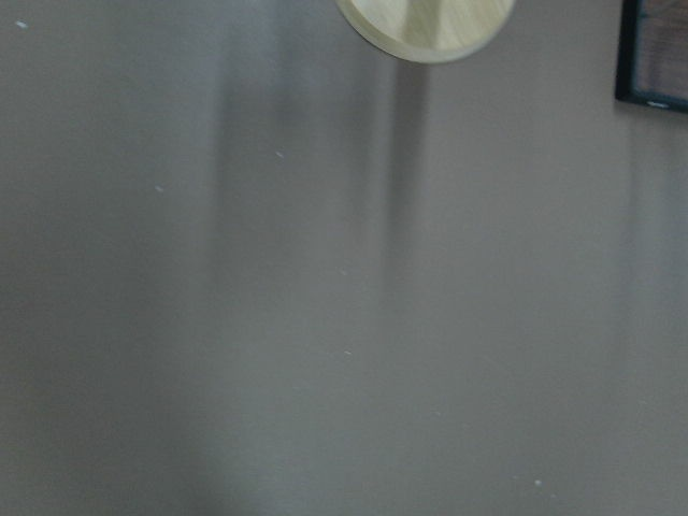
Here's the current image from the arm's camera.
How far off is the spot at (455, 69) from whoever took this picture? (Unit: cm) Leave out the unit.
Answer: 37.5
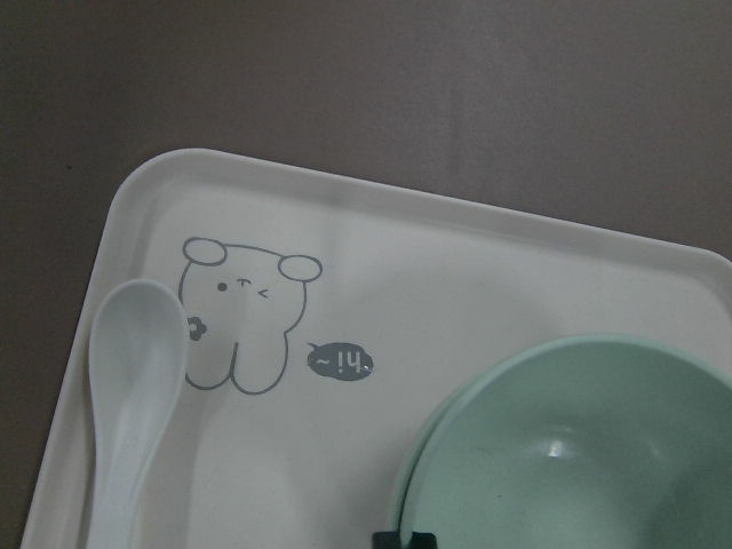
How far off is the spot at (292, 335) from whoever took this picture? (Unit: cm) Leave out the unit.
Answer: 22.9
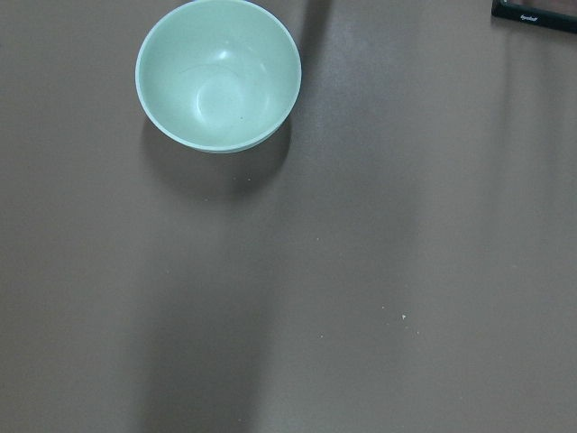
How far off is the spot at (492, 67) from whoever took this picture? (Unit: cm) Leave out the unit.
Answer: 40.6
